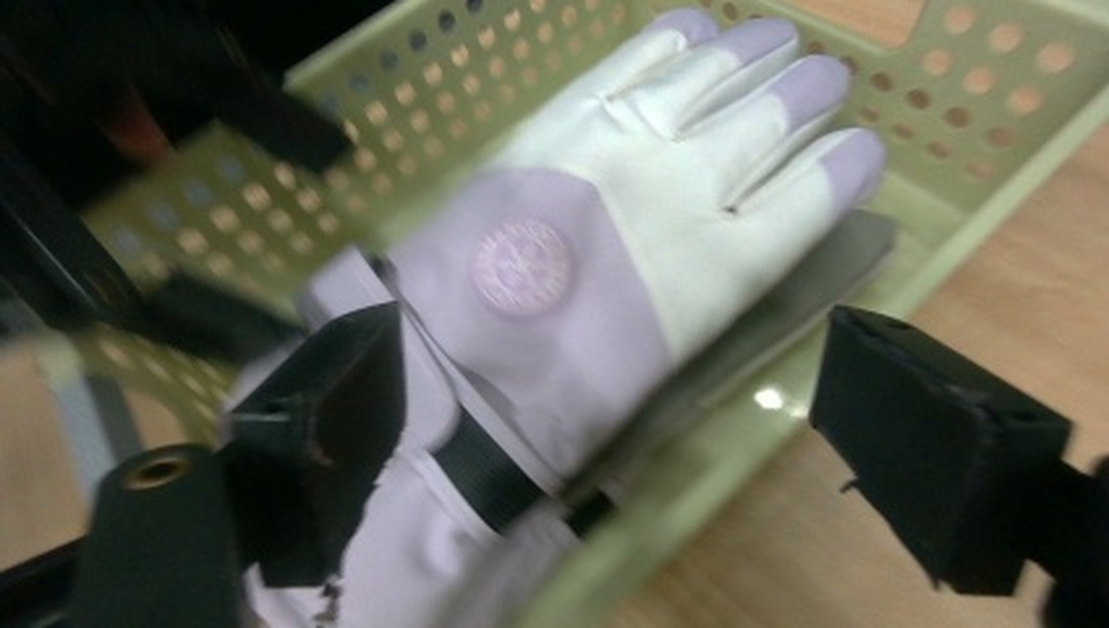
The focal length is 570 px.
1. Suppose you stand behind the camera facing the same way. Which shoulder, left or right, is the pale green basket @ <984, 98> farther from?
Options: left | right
left
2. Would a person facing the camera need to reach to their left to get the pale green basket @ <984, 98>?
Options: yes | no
yes
